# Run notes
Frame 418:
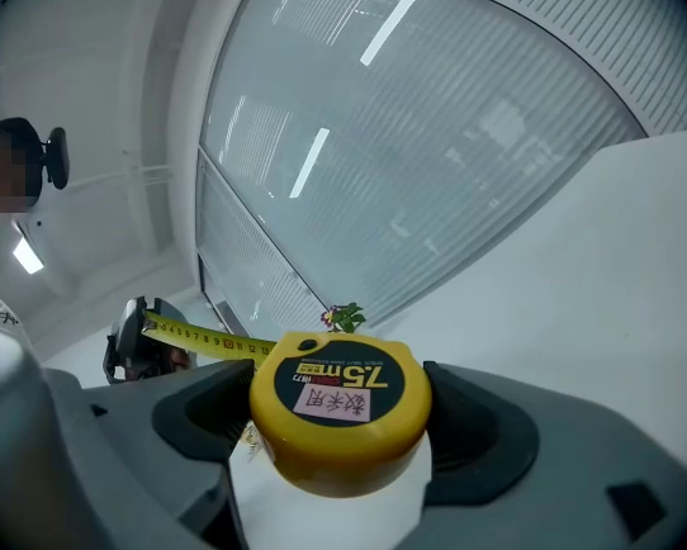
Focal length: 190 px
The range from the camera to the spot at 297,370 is 8.9 cm.
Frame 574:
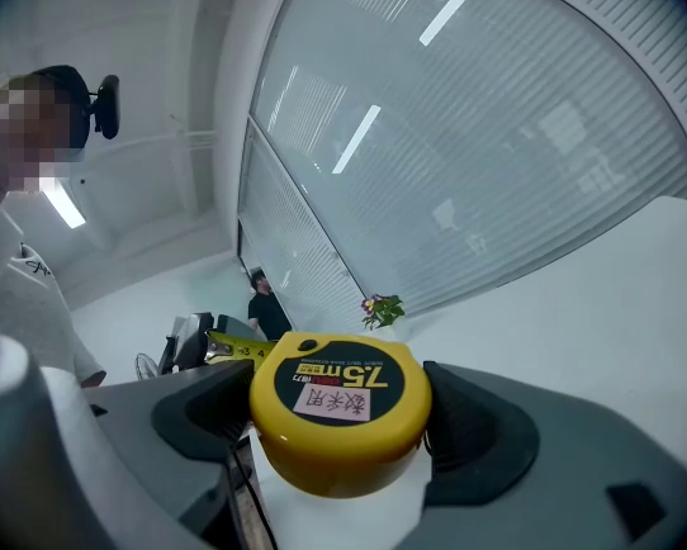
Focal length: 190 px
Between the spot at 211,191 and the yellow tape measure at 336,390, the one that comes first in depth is the yellow tape measure at 336,390.
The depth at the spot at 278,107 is 77.1 cm.
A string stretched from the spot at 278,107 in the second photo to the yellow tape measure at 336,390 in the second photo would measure 120.7 cm.
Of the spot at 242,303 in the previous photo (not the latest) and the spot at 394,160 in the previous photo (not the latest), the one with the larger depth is the spot at 242,303 in the previous photo (not the latest).
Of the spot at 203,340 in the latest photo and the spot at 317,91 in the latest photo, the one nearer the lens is the spot at 203,340 in the latest photo.
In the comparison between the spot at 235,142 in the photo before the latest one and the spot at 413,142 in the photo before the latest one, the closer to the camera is the spot at 413,142 in the photo before the latest one.
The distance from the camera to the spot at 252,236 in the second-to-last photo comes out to 93.2 cm.
